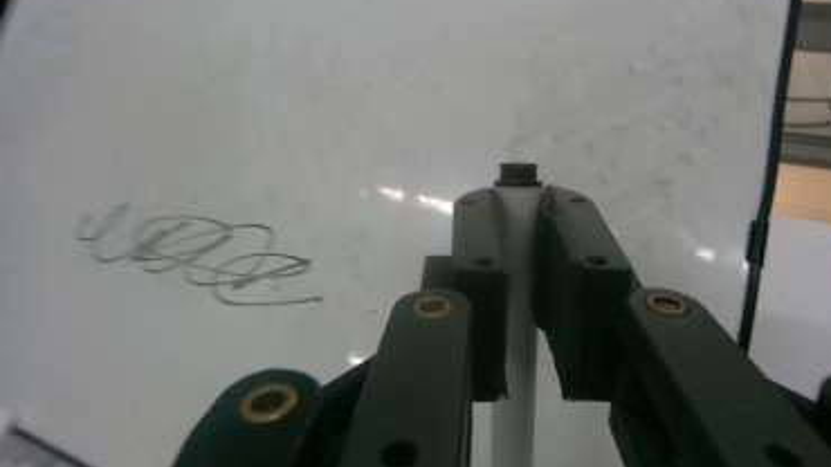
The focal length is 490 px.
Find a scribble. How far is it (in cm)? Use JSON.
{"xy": [176, 241], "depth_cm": 20.8}
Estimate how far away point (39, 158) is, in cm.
24.7
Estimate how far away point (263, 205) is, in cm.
19.8
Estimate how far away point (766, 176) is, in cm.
14.4
